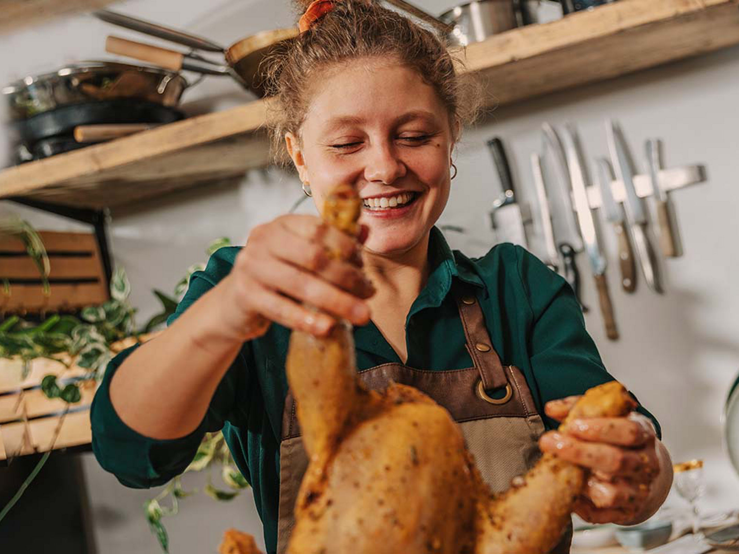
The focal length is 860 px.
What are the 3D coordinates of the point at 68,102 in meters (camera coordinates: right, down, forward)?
(-0.65, -0.38, 1.87)

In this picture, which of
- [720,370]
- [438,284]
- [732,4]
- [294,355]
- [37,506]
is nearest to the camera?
[294,355]

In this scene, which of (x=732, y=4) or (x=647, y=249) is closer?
(x=732, y=4)

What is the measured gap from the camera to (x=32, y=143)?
6.41 feet

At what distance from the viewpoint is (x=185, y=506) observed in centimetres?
218

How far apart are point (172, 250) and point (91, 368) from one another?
49 centimetres

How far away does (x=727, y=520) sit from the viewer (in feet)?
5.27

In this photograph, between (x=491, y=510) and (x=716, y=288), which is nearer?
(x=491, y=510)

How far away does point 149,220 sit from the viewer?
2289 millimetres

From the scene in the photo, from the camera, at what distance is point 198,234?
2225mm

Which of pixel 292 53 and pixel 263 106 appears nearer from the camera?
pixel 292 53

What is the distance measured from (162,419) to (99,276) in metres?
1.64

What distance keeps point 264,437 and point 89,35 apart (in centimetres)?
153

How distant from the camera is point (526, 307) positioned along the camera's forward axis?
3.55ft

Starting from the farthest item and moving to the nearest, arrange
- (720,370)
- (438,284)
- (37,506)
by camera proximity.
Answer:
(37,506)
(720,370)
(438,284)

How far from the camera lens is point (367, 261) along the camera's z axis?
1.07 meters

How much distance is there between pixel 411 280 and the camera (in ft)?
3.57

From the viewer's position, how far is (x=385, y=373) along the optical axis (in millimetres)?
976

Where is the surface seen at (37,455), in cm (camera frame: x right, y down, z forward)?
(-78, 42, 204)

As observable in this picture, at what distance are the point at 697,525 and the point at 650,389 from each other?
1.10ft

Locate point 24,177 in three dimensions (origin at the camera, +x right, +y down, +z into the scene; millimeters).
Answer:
(-772, -223, 1940)

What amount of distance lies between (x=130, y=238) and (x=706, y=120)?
1.45 metres

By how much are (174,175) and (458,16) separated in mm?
794
